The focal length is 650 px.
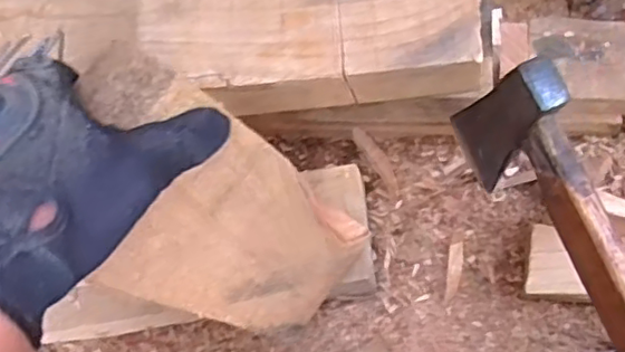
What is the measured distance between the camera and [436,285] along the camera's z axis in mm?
614

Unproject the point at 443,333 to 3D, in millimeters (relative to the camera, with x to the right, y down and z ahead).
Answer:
(124, 149, 593)

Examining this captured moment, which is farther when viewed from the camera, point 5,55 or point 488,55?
point 5,55

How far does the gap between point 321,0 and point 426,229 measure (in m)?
0.23

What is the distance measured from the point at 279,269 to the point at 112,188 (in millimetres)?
219

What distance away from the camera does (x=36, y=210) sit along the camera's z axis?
28.5cm

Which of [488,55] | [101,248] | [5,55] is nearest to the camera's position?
[101,248]

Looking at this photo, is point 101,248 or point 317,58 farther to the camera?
point 317,58

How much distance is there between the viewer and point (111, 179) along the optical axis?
303 mm

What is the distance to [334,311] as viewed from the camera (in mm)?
623

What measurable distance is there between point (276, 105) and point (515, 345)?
303 mm

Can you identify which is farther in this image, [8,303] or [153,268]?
[153,268]

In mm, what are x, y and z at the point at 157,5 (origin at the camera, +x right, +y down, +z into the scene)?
(-124, -143, 600)

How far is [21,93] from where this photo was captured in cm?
32.1

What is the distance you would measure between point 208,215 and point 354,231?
7.34 inches

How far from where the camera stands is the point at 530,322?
0.57 metres

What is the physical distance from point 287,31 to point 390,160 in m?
0.17

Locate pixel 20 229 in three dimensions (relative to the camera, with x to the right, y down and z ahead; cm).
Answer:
(-11.0, 2.2, 28.1)

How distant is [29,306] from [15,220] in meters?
0.03

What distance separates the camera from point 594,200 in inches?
14.32

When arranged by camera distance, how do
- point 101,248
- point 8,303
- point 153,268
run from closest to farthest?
point 8,303
point 101,248
point 153,268

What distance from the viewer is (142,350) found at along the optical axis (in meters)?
0.65

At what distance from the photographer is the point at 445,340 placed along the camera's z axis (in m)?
0.59
